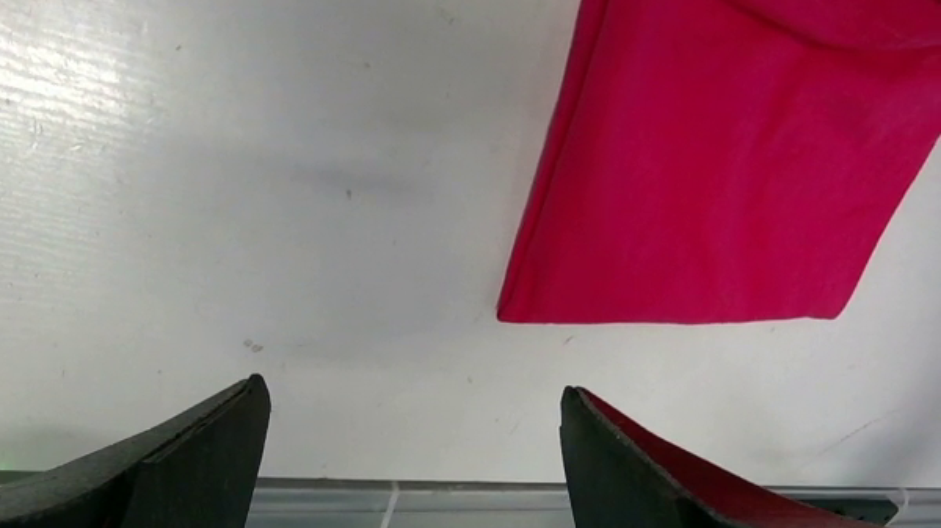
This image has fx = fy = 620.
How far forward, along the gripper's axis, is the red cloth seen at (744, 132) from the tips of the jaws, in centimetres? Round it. about 17 centimetres
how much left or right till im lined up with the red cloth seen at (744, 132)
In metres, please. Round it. 0.15 metres to the right
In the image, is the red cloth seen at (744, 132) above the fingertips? yes
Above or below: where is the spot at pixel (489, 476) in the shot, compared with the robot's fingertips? below
